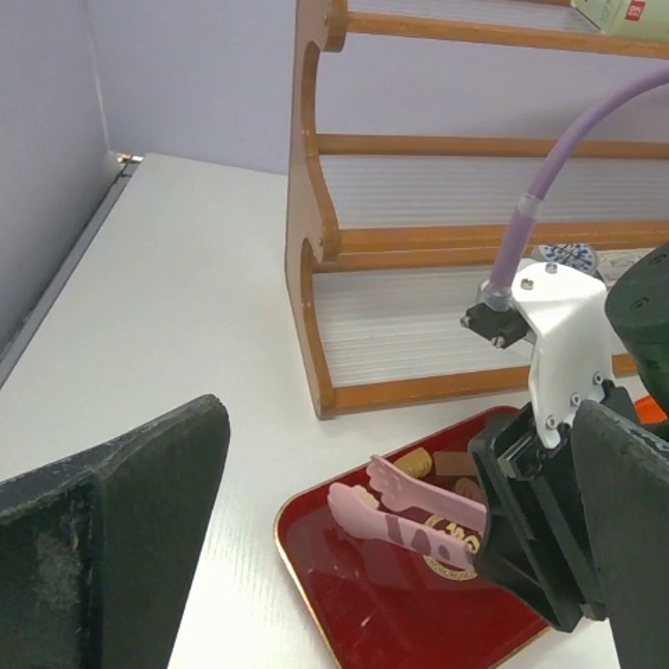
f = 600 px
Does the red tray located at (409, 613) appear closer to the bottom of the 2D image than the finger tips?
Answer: Yes.
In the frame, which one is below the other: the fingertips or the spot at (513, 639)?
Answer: The spot at (513, 639) appears below the fingertips in the frame.
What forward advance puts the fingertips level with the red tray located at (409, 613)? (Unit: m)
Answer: 0.03 m in the pointing direction.
